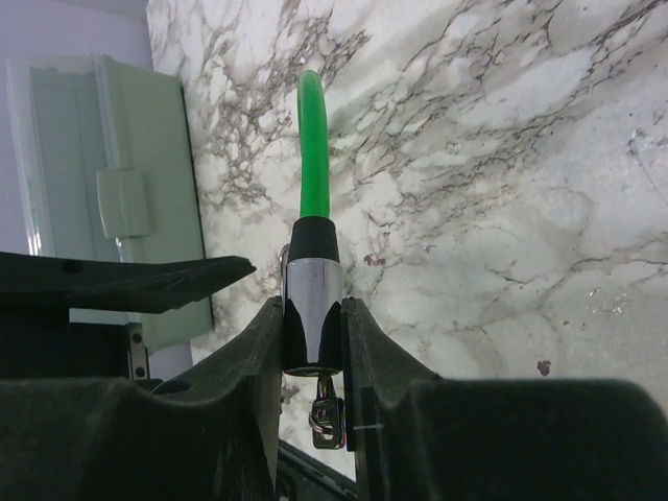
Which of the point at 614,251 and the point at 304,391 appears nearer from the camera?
the point at 614,251

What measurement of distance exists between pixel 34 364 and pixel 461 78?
0.273 meters

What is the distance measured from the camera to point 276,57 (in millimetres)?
412

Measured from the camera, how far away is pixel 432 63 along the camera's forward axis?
26.5 centimetres

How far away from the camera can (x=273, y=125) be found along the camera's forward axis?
42.8 centimetres

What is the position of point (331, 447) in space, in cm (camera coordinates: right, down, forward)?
(-0.2, 6.3, 13.3)

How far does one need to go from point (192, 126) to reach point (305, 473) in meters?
0.502

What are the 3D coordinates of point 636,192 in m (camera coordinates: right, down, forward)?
(0.137, -0.028, 0.185)

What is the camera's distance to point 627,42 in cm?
18.2

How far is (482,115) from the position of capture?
0.242 meters

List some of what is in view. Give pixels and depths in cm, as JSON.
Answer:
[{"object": "key", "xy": [328, 412], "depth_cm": 13.5}]

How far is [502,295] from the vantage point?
0.245m

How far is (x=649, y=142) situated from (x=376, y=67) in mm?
189

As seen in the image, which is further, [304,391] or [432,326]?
[304,391]

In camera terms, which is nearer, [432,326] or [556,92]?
[556,92]

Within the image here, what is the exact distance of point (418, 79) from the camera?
0.276 metres

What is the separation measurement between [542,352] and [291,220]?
26.8 cm

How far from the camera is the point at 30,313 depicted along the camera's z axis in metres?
0.190
